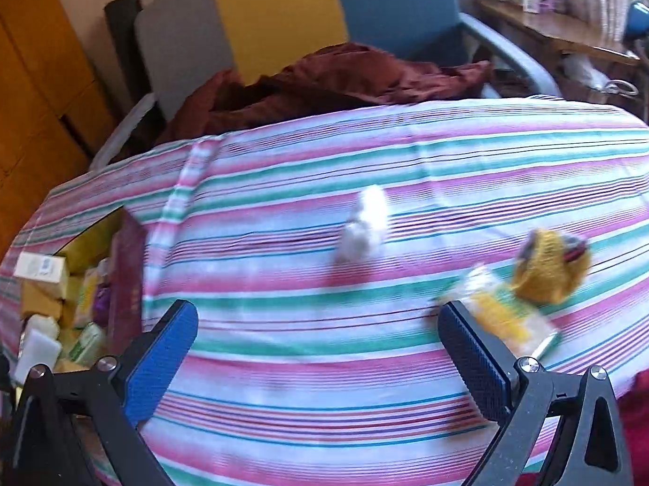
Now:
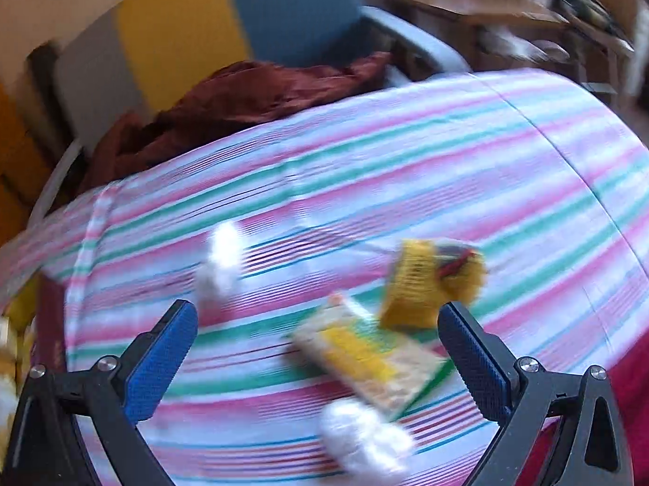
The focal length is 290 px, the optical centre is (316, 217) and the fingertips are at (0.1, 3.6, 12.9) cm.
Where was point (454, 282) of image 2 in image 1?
[574, 267]
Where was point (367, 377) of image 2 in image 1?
[509, 337]
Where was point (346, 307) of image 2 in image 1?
[489, 277]
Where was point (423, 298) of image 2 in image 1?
[553, 275]
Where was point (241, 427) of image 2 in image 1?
[374, 388]
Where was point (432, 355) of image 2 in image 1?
[548, 327]
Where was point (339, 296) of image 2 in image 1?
[481, 267]
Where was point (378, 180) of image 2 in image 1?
[500, 176]
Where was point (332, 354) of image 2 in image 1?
[481, 316]
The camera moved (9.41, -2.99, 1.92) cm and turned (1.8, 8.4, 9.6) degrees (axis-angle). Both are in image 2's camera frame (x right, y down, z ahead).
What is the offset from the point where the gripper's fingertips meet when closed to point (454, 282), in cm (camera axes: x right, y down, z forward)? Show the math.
Match in image 1: (574, 267)
Lens distortion: too large to triangulate
Depth by eye ~ 16.7 cm
Right of the camera ~ 8.8 cm
Down from the camera ~ 4.2 cm
From the fingertips = (right, down, depth) - fingertips = (8.8, 4.2, 16.7) - (0.1, 3.6, 12.9) = (8.7, 0.6, 3.8) cm
Between the fingers? no
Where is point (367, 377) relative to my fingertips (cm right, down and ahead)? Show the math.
Match in image 1: (509, 337)
Lens distortion: too large to triangulate
Depth by eye ~ 16.1 cm
Right of the camera ~ 3.2 cm
Down from the camera ~ 10.1 cm
From the fingertips = (right, down, depth) - fingertips = (3.2, 10.1, 16.1) - (0.1, 3.6, 12.9) = (3.1, 6.5, 3.2) cm
Between the fingers? no
